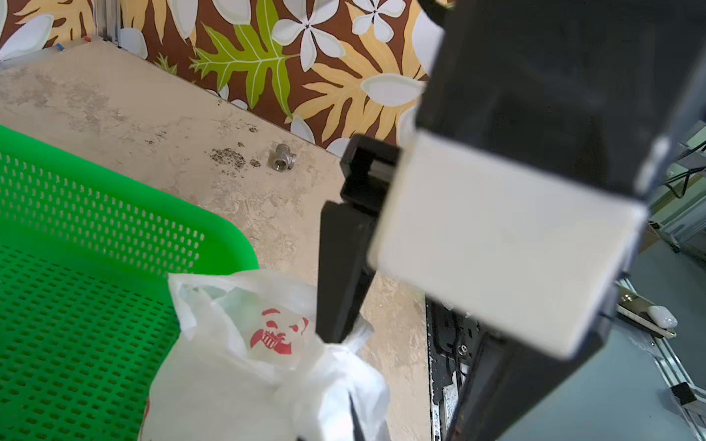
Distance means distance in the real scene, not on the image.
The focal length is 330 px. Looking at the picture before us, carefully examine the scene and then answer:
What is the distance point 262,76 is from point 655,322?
0.947 meters

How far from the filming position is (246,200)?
49.9 cm

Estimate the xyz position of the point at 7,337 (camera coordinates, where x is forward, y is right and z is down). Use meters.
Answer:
(0.265, -0.293, 0.093)

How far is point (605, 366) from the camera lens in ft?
1.996

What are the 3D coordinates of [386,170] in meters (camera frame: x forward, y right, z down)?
(0.128, 0.012, -0.018)

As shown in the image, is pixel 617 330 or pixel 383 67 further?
pixel 617 330

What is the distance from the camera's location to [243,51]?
2.195 ft

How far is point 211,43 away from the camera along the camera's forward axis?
668mm

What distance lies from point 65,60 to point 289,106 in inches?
15.46

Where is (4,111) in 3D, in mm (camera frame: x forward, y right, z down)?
(413, -462, -136)

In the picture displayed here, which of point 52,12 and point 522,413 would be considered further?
point 52,12

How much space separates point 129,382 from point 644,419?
0.727m

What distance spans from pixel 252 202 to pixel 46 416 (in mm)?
318

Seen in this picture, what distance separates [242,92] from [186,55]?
5.32 inches

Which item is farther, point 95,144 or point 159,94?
point 159,94

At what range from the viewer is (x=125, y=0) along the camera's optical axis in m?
0.646

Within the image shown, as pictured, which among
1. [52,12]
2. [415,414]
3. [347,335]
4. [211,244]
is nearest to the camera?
[347,335]

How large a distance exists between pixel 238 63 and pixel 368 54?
0.274m

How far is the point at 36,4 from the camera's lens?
1.678ft

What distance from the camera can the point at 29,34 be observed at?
1.701ft

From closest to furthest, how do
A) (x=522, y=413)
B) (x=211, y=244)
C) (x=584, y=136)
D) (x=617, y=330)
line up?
(x=584, y=136)
(x=522, y=413)
(x=211, y=244)
(x=617, y=330)

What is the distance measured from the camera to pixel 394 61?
637 millimetres

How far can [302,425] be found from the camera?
7.6 centimetres
